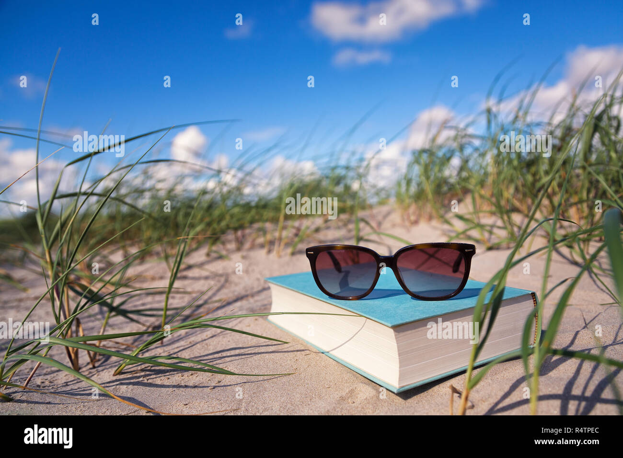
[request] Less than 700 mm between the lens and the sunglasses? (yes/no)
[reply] Yes.
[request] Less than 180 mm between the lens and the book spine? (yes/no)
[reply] No.
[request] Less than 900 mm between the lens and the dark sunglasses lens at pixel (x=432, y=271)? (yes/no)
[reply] Yes.
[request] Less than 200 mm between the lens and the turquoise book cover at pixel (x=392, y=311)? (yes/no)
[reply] No.
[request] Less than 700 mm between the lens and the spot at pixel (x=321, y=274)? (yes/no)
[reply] Yes.
